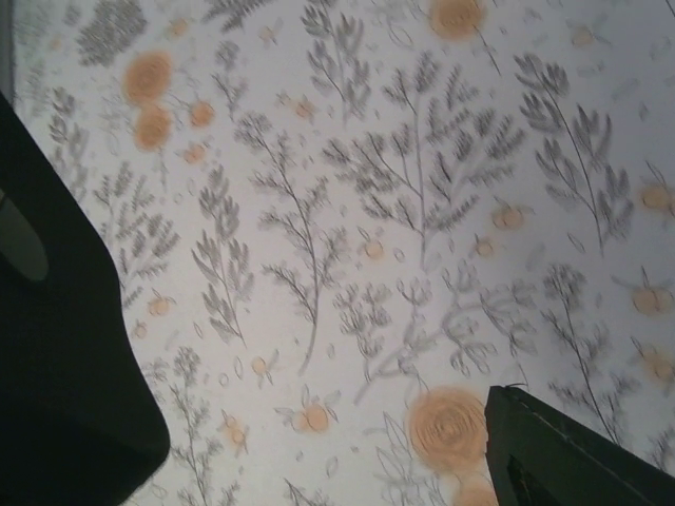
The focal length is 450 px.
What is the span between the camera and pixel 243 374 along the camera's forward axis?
0.248m

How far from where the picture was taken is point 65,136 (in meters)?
0.315

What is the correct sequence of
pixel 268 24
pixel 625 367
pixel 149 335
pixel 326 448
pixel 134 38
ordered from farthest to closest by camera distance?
pixel 134 38
pixel 268 24
pixel 149 335
pixel 326 448
pixel 625 367

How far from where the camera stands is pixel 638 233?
0.216 metres

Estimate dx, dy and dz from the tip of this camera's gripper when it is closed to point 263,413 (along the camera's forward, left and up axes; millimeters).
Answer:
(146, 34, -52)

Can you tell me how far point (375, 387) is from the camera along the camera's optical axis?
9.06 inches

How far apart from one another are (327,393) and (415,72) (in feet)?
0.597

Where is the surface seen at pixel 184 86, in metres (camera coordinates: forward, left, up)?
(0.296, 0.103, 0.111)

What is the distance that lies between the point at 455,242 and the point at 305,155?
0.322ft

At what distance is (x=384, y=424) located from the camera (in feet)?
0.741

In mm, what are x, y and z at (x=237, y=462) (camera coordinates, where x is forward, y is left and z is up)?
(239, 54, -113)

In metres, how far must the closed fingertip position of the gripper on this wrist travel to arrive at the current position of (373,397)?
0.142

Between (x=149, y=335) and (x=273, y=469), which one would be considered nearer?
(x=273, y=469)

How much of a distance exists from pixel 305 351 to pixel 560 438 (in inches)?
7.24

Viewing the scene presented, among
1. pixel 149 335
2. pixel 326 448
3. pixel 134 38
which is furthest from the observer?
pixel 134 38

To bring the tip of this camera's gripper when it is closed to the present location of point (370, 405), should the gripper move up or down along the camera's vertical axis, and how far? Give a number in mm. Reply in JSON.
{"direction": "down", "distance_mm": 42}

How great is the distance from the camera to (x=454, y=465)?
215 mm

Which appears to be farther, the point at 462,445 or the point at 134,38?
the point at 134,38

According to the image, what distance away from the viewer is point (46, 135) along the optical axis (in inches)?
12.60

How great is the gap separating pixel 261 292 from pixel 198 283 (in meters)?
0.041

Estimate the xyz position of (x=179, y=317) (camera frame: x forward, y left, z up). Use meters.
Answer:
(0.264, 0.095, -0.039)

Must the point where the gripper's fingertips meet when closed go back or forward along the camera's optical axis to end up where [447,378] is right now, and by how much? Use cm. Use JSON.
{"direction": "forward", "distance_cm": 12.8}

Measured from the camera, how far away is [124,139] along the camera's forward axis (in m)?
0.300

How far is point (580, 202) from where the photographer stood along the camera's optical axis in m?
0.224

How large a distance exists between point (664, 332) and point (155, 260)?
266mm

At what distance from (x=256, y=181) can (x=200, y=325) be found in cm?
9.1
